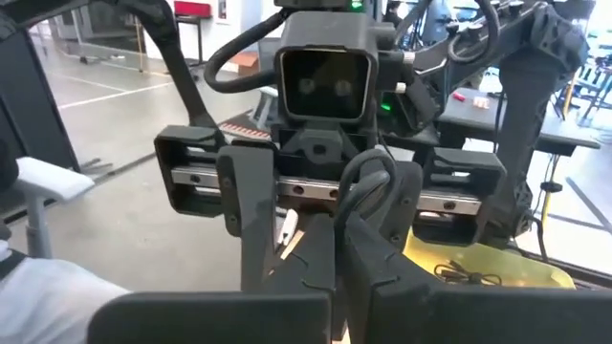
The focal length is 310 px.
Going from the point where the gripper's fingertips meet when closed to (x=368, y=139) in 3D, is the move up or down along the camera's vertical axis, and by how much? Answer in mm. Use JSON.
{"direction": "up", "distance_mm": 37}

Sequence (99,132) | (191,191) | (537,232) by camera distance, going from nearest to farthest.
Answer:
1. (191,191)
2. (537,232)
3. (99,132)

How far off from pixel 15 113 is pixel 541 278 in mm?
2291

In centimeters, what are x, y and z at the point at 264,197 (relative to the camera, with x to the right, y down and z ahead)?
(-1.8, 1.1, 14.3)

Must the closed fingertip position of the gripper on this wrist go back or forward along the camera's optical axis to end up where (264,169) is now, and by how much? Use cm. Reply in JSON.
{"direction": "forward", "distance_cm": 4.0}

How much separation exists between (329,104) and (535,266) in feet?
1.818

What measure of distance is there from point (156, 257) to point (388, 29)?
5.568 feet

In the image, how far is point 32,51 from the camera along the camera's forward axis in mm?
1733

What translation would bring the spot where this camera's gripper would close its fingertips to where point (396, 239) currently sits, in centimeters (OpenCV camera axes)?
(3.9, 1.6, 5.5)

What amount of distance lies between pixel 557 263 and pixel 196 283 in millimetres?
1359

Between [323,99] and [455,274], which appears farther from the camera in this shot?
[455,274]

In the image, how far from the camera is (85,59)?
5007mm

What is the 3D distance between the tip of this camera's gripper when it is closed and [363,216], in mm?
28

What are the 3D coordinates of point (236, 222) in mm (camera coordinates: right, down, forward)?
(-37, 27, 173)

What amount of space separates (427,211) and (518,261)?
48.3 cm

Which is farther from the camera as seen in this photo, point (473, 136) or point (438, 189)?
point (473, 136)

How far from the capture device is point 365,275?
0.222 feet

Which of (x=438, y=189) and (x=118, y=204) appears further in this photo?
(x=118, y=204)

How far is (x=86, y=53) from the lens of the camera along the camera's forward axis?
497.9 centimetres

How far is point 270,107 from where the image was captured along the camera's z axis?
245.1cm

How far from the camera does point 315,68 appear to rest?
0.496ft

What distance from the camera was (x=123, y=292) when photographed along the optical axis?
0.716m

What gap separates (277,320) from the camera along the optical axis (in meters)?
0.035

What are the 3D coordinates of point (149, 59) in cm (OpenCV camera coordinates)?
(-249.6, -185.1, 499.3)

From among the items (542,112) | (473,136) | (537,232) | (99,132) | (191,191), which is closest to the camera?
(191,191)

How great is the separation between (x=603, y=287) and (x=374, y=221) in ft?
2.261

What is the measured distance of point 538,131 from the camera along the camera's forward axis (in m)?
0.434
